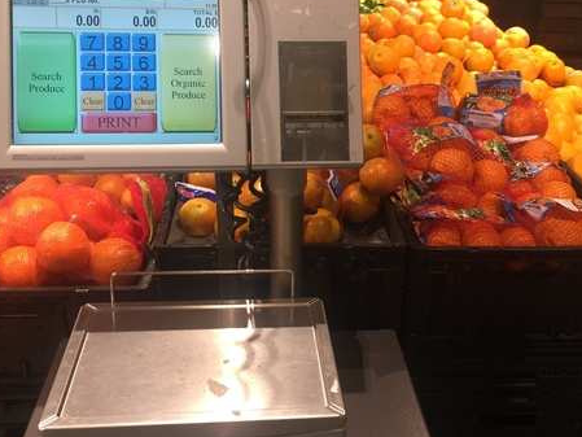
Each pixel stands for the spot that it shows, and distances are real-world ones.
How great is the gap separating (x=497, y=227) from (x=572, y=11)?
5094mm

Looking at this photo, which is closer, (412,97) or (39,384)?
(39,384)

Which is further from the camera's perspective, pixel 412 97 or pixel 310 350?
pixel 412 97

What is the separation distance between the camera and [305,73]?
1168mm

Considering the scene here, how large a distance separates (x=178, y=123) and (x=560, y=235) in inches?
37.2

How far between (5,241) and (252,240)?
51 cm

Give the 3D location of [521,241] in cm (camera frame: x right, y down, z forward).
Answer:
(51, 5, 170)

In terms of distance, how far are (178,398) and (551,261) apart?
37.4 inches

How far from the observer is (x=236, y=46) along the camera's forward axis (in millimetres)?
1163

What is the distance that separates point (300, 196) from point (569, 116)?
1525 mm

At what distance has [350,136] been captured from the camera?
1184 millimetres

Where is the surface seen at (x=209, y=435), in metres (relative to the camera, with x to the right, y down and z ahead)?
(-0.11, 0.29, 1.04)

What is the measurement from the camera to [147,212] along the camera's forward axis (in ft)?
5.86

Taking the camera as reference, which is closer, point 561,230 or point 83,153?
point 83,153

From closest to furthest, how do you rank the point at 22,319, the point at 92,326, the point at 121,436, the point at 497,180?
the point at 121,436, the point at 92,326, the point at 22,319, the point at 497,180

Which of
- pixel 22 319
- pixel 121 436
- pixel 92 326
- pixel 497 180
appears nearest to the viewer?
pixel 121 436

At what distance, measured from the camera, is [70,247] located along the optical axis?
4.99ft

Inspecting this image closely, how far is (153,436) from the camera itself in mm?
1039

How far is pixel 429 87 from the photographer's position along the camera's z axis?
87.9 inches

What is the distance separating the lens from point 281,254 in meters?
1.38

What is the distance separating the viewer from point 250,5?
116 cm

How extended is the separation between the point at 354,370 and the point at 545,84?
5.74 feet

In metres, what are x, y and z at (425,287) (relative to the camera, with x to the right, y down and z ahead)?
(0.29, 0.15, 1.68)
